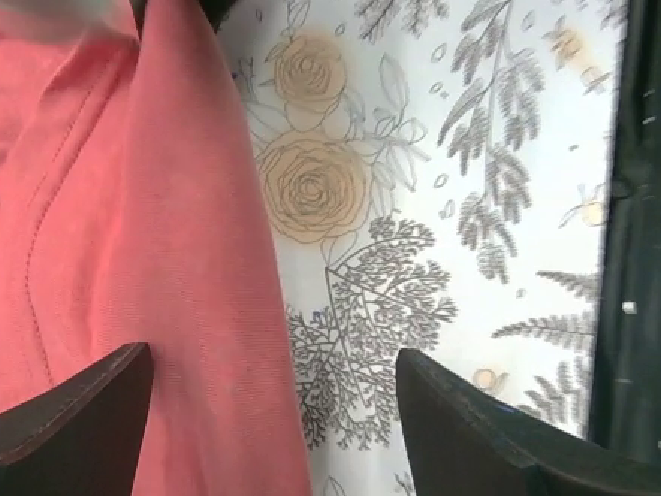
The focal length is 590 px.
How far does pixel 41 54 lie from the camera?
7.37 inches

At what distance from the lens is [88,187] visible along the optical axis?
0.583ft

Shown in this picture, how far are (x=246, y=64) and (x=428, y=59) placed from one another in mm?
66

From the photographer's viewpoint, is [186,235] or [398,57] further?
[398,57]

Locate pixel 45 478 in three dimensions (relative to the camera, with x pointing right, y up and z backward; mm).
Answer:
(-41, -33, -79)

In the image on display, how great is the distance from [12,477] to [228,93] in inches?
4.41

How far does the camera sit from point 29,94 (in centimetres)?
18.5

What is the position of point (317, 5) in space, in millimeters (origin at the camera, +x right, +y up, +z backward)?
(-5, 88, -218)

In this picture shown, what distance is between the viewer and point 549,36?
0.230m

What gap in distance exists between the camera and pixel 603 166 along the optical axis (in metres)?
0.226

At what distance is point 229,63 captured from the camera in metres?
0.210

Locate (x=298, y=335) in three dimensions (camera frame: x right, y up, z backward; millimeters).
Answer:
(-11, -30, -200)

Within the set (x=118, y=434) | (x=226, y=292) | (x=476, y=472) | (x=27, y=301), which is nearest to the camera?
(x=476, y=472)

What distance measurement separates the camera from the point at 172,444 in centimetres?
15.6

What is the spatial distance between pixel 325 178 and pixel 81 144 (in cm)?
8.2

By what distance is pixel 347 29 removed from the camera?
21.9cm

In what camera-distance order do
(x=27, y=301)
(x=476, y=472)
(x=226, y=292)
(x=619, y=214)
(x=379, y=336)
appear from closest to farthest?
(x=476, y=472) < (x=226, y=292) < (x=27, y=301) < (x=379, y=336) < (x=619, y=214)

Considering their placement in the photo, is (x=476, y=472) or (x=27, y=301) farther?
(x=27, y=301)

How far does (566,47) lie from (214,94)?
145mm

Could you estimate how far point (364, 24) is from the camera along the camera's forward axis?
22.0 cm

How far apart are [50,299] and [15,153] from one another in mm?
50

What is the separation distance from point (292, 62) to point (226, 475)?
0.469 ft
